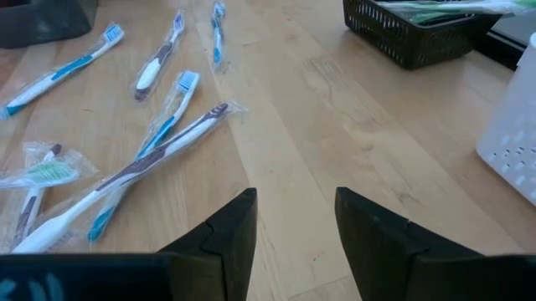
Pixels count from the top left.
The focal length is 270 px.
1. Which way, right or left, should a helper shove the blue-and-white toothbrush at (112, 36), as seen by the camera, so the gap between it and the gripper shrinks?
1) left
2) right
2)
2. Viewed in portrait after an anticlockwise quarter-turn, does the blue-and-white toothbrush at (112, 36) lie toward the top or bottom?
1) bottom
2) top
1)
